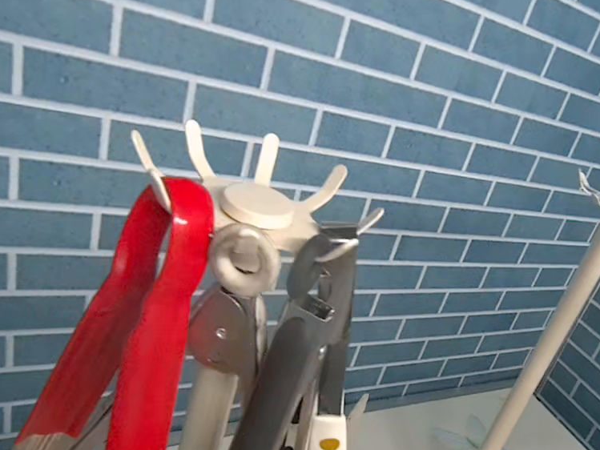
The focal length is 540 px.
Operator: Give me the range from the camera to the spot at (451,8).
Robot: 55.3cm.
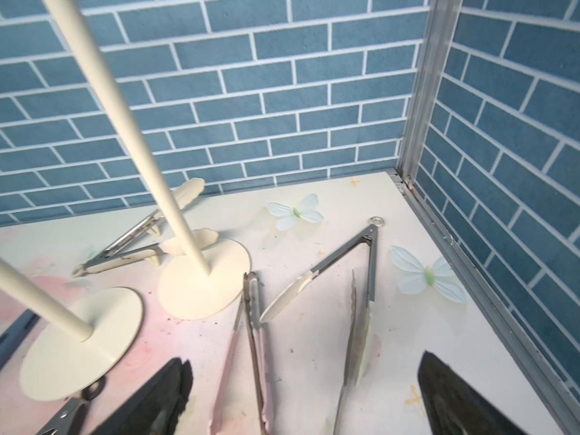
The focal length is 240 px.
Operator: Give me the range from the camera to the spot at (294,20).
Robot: 38.8cm.
